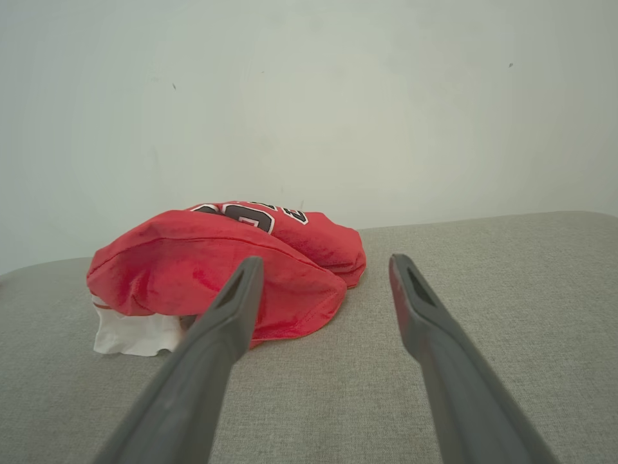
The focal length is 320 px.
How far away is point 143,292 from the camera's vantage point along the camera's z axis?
241mm

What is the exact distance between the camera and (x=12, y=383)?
0.951ft

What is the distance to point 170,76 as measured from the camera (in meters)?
0.606

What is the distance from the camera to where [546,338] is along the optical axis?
22.1 cm

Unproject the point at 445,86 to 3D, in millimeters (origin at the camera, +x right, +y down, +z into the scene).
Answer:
(233, -248, 533)

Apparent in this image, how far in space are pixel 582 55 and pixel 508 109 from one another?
0.133m

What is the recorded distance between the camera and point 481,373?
0.062m

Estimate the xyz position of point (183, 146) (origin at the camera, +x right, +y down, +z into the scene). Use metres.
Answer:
(-0.243, -0.165, 0.649)

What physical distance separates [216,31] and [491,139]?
0.512 metres

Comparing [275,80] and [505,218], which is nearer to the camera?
[505,218]

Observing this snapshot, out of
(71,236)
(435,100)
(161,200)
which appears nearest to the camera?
(435,100)

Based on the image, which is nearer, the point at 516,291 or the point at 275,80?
the point at 516,291

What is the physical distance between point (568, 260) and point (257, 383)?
1.099ft

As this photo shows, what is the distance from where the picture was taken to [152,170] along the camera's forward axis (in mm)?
678

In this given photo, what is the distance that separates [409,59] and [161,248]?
1.640ft

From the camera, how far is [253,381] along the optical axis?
239 mm

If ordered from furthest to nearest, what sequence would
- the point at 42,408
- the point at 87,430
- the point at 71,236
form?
the point at 71,236
the point at 42,408
the point at 87,430

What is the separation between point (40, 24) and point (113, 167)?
0.888 ft

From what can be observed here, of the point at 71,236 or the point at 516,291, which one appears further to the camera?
the point at 71,236

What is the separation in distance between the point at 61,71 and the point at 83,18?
0.360 ft

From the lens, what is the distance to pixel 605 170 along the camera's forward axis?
525 mm

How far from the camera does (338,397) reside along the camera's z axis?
21.4 centimetres

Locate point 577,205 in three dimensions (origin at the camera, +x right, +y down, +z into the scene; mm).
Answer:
(515, -54, 553)
